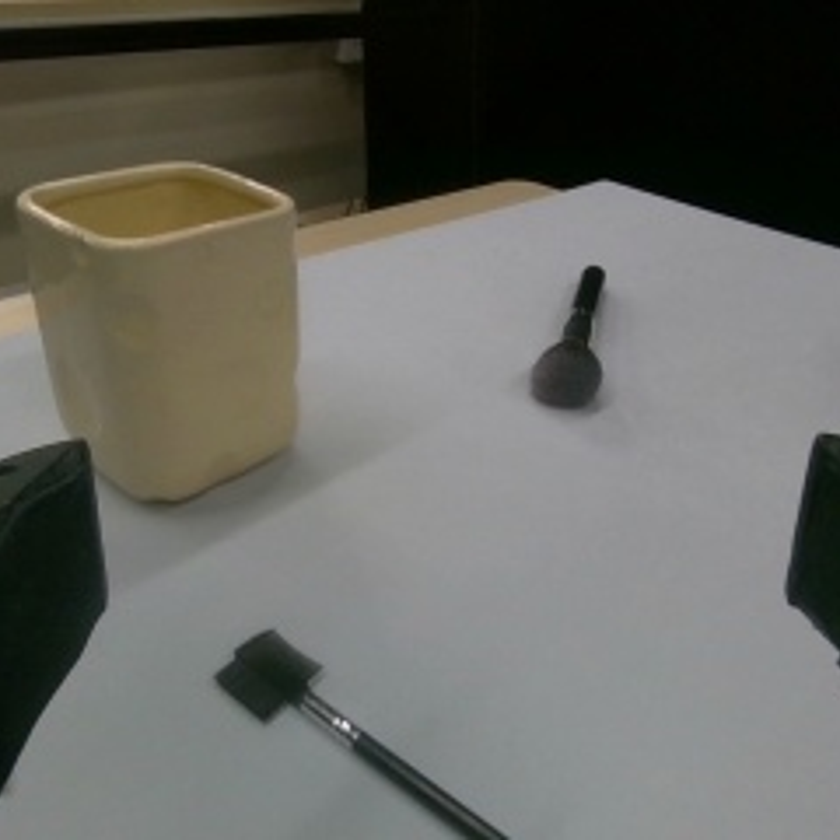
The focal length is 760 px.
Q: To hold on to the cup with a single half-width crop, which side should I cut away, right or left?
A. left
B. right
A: B
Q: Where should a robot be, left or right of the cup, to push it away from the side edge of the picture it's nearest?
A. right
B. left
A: B
